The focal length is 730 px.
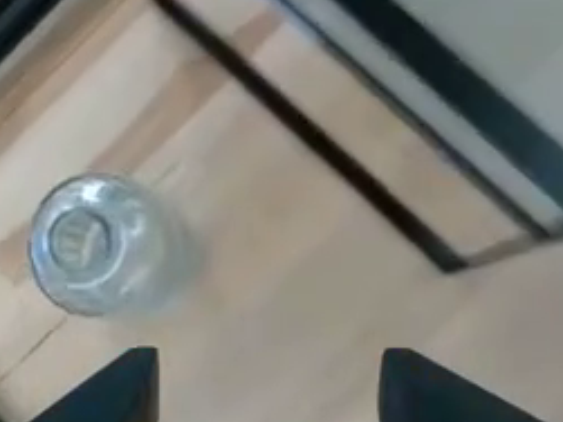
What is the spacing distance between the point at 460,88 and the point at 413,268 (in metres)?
0.181

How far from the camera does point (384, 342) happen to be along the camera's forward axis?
1.134 feet

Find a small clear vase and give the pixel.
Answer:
[93, 250]

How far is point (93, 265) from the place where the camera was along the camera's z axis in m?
0.263

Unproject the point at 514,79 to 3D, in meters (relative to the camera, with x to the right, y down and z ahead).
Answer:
(0.064, -0.036, 0.210)

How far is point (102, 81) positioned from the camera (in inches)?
14.58

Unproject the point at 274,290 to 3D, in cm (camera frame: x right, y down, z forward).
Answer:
(-0.4, 3.9, 35.2)

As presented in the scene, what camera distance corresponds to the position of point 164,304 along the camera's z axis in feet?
1.161

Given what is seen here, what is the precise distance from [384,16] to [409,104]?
22mm

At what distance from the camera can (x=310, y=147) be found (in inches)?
14.18

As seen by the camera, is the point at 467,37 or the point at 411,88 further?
the point at 467,37

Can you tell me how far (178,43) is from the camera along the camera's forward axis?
1.217 ft

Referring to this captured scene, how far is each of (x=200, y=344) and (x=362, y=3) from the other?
0.212 meters

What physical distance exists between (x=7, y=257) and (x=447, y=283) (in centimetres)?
21.9

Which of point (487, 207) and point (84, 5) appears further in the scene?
point (84, 5)

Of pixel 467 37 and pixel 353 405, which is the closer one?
pixel 467 37

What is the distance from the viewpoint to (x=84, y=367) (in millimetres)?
352

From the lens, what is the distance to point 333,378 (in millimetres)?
345
